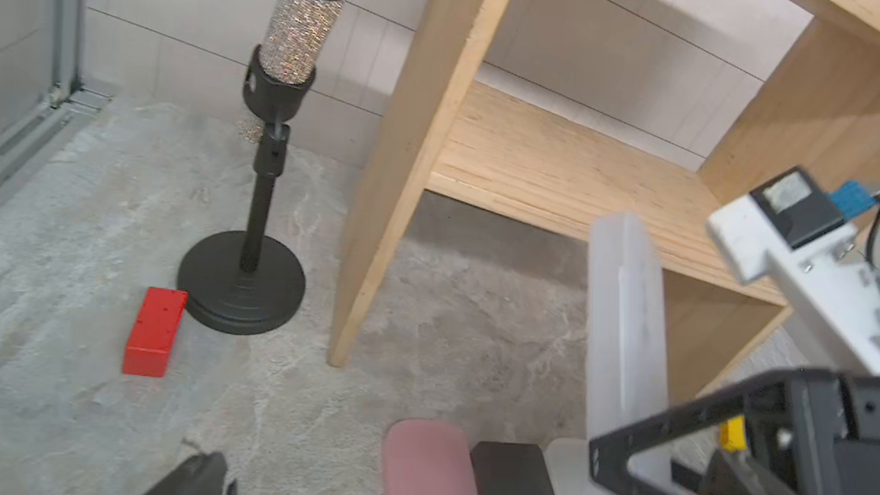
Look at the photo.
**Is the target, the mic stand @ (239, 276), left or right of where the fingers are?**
left

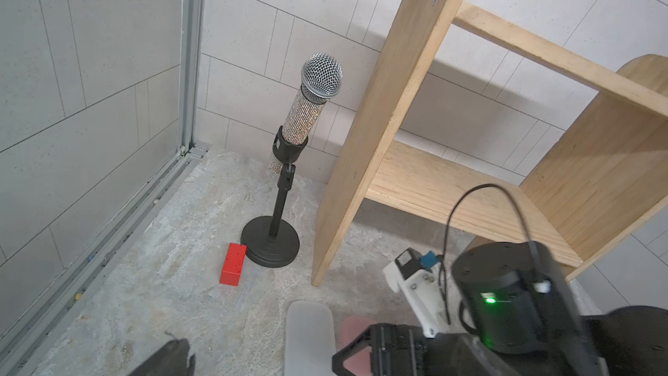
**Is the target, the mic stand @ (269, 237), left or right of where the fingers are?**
left

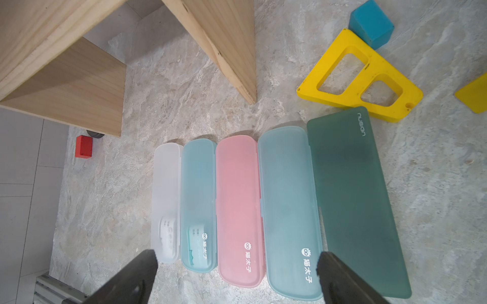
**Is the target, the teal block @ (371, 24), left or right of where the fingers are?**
right

